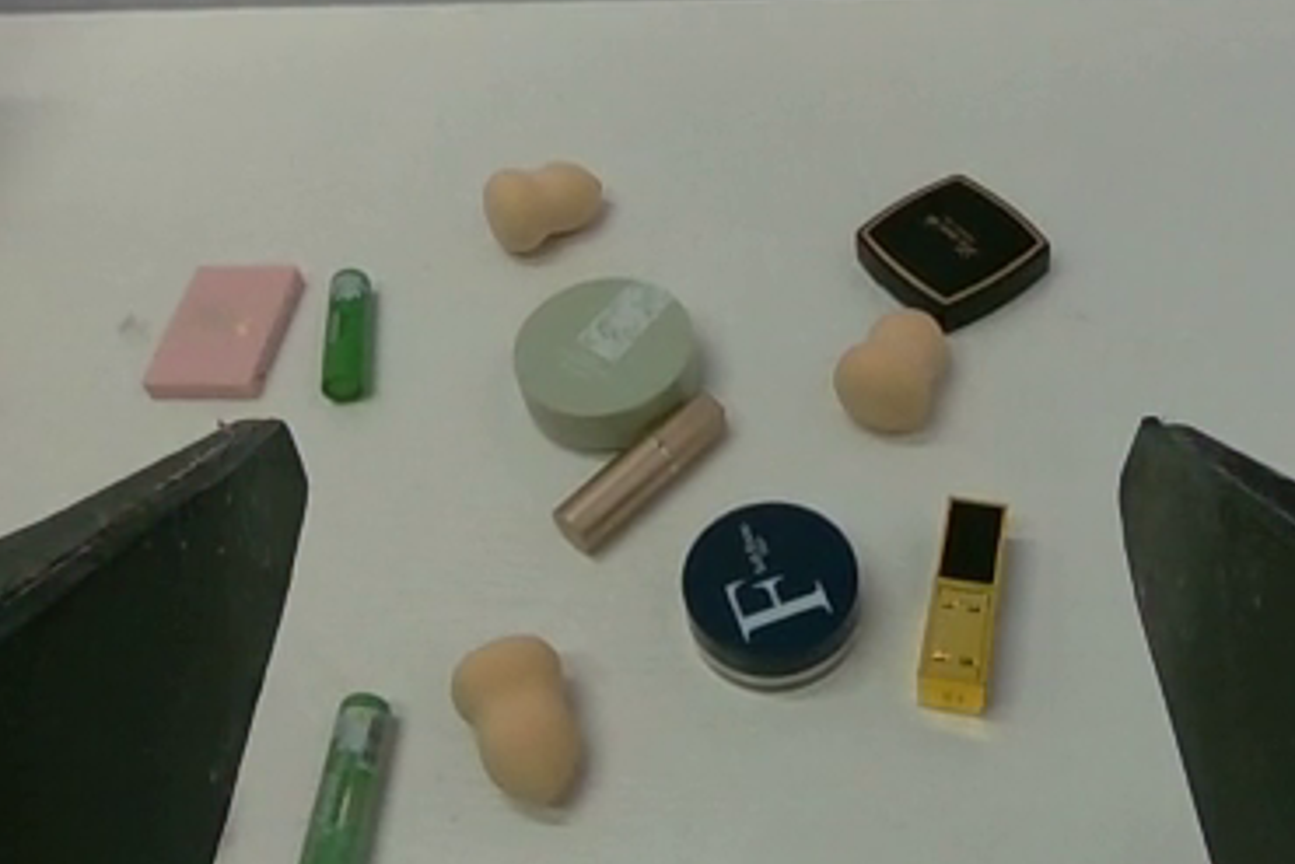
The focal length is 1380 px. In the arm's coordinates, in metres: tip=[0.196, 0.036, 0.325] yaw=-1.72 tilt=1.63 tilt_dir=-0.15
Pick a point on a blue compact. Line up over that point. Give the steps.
Blue compact: at (771, 582)
Where the gripper would land: below the picture
Gap right in the picture ≈ -0.014 m
Gap up in the picture ≈ 0.168 m
Picture right, in the arm's axes = (cos(yaw), sin(yaw)) = (cos(-1.72), sin(-1.72)) = (-0.149, -0.989)
Picture up, in the arm's axes = (-sin(yaw), cos(yaw)) = (0.989, -0.149)
Move = gap right * picture right + gap up * picture up = -0.014 * (-0.149, -0.989) + 0.168 * (0.989, -0.149) = (0.168, -0.011) m
Target = tip + move = (0.196, 0.036) + (0.168, -0.011) = (0.364, 0.025) m
Length of the move = sqrt(0.168^2 + (-0.011)^2) = 0.168 m
Lined up before the move (within 0.02 m)? 0.168 >= 0.02, so no
